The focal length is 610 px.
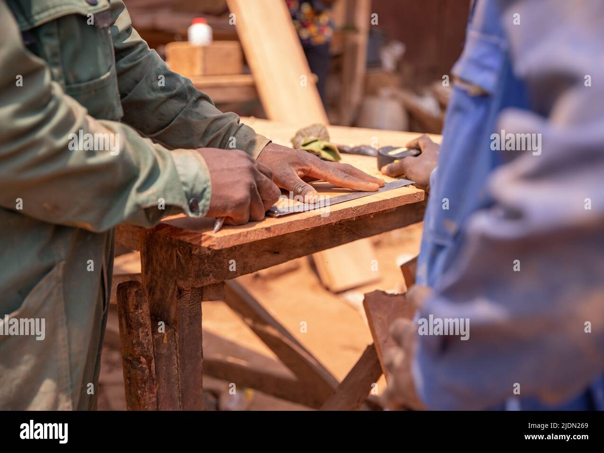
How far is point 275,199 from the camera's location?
59.8 inches

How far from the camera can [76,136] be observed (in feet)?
3.81

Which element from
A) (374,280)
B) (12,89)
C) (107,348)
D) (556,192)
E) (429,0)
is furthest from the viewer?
(429,0)

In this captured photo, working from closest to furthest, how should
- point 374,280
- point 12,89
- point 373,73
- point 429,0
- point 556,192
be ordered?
1. point 556,192
2. point 12,89
3. point 374,280
4. point 373,73
5. point 429,0

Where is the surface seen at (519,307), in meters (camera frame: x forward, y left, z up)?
(0.84, -0.30, -0.11)

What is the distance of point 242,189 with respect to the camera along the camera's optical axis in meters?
1.39

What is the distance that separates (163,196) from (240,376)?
188 centimetres

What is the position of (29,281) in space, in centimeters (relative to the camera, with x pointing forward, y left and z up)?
(125, 56, -11)

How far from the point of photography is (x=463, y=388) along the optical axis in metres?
0.90

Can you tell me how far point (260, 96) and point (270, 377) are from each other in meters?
2.32

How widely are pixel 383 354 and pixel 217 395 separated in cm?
161

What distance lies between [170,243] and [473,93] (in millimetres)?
869

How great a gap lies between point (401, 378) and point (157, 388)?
91cm

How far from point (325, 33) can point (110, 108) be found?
459 centimetres

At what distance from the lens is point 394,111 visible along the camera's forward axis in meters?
7.51

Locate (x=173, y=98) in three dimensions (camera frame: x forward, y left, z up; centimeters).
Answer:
(182, 39, 38)

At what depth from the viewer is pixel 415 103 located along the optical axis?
7.57 m

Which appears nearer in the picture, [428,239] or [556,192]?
[556,192]

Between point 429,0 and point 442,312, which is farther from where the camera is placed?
point 429,0

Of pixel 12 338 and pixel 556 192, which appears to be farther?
pixel 12 338

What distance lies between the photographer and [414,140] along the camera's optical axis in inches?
88.1

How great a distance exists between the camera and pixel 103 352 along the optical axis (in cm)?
376

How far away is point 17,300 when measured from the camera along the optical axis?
1.25 metres
